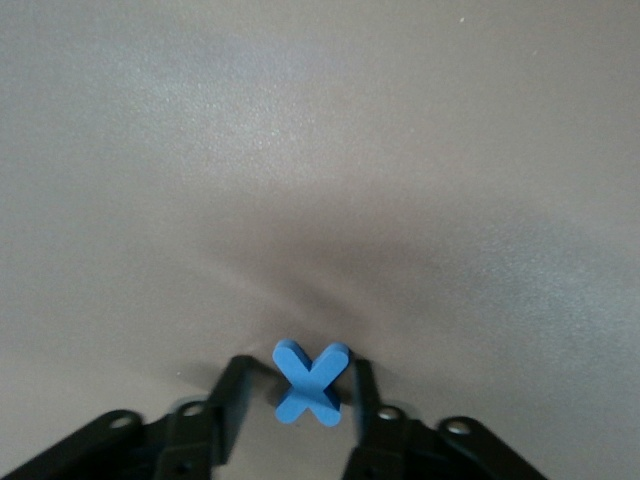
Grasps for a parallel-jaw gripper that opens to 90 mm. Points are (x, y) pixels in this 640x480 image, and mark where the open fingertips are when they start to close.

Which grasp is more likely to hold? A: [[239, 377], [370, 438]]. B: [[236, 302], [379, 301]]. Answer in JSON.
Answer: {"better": "A", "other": "misses"}

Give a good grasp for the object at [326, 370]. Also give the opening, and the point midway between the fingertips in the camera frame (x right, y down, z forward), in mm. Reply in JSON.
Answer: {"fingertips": [[300, 462], [315, 289]], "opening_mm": 75, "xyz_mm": [-6, 54, 154]}

